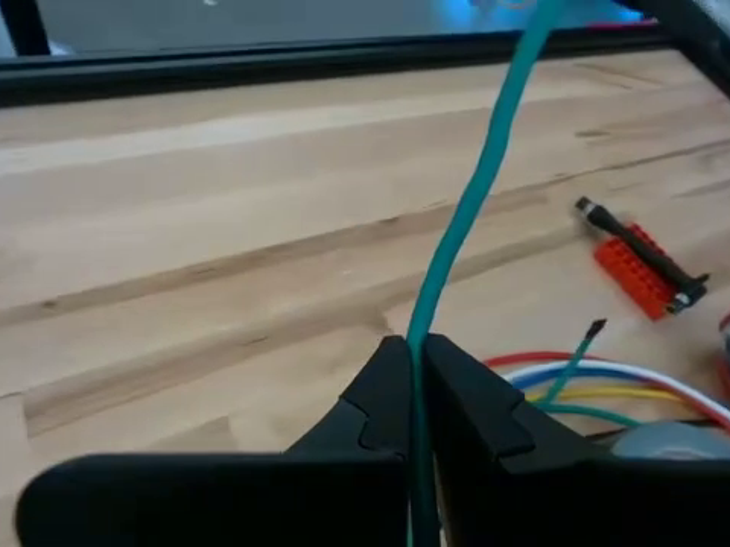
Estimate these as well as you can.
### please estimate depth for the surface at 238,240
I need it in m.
0.292 m.

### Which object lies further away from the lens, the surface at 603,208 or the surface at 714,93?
The surface at 714,93.

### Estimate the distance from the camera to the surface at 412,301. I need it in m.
0.302 m.

